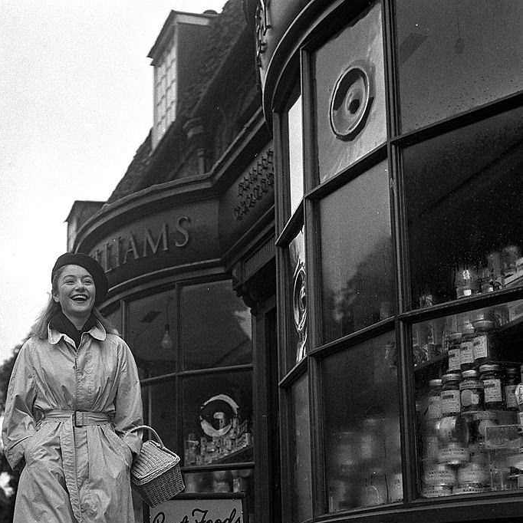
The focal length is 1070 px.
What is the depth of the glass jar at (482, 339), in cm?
484.4
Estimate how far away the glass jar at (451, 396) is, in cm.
490.6
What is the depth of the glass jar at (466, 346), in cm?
489.1
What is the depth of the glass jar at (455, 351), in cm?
493.0
